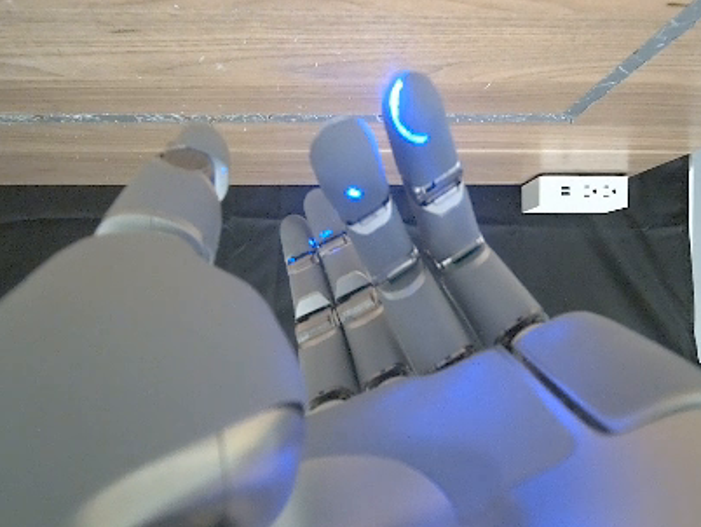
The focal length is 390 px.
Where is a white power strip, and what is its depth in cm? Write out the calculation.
Position in the image: (557, 192)
Edge pixels: (522, 193), (626, 193)
Size in pixels = 626 - 522 = 104 px
True size ≈ 15.3 cm
Distance from the camera = focal length * true size / size in pixels = 390 * 15.3 / 104 = 57.4 cm
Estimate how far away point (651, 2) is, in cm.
22.5
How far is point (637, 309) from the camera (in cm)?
63.1
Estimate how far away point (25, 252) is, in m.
0.624
